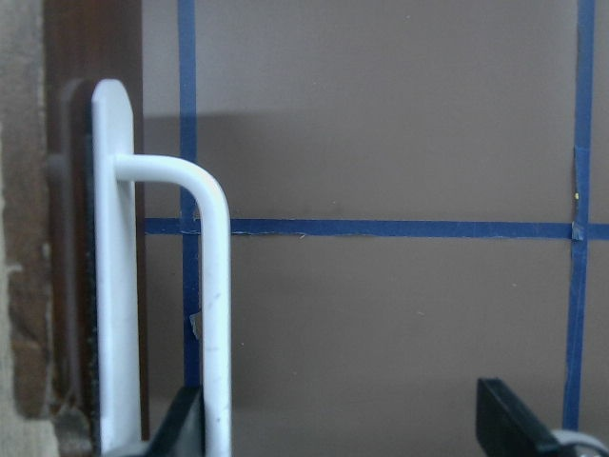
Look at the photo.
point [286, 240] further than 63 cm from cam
no

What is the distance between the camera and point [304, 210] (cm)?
26.7 cm

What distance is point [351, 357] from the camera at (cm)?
27.2 cm

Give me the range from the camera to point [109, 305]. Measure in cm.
10.9 cm

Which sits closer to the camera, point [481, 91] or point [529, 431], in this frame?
point [529, 431]

